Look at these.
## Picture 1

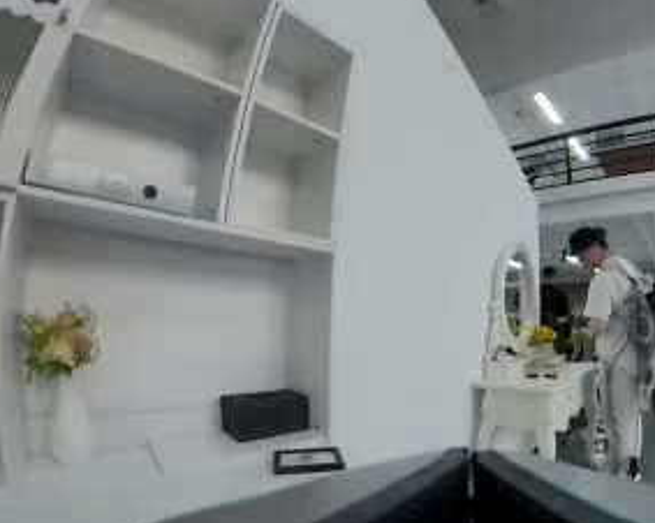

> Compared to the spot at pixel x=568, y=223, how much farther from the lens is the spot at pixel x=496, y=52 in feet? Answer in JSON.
{"result_ft": 2.3}
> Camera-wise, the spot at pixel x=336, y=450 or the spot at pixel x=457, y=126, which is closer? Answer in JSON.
{"result": "spot at pixel x=336, y=450"}
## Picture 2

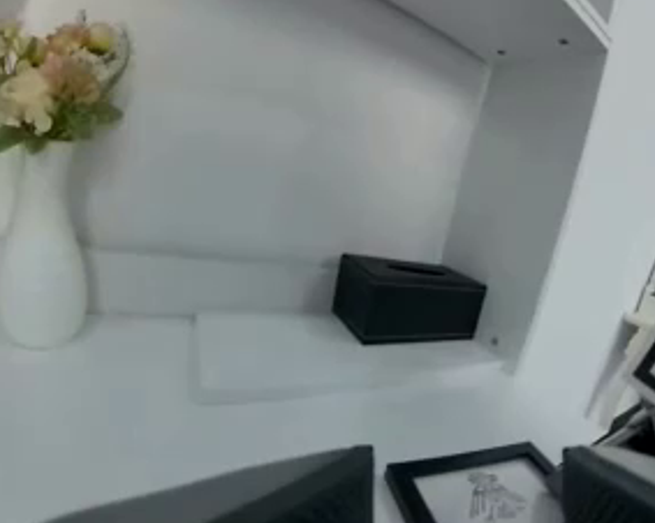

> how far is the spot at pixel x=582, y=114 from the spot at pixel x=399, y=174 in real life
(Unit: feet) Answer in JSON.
{"result_ft": 1.0}
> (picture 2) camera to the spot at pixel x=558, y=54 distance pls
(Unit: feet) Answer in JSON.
{"result_ft": 1.3}
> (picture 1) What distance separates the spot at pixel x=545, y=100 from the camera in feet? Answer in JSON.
{"result_ft": 14.2}
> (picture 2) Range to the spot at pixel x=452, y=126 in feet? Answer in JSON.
{"result_ft": 1.9}
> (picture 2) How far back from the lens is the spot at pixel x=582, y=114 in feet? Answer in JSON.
{"result_ft": 1.2}
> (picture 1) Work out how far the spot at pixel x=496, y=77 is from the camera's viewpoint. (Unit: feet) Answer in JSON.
{"result_ft": 14.8}
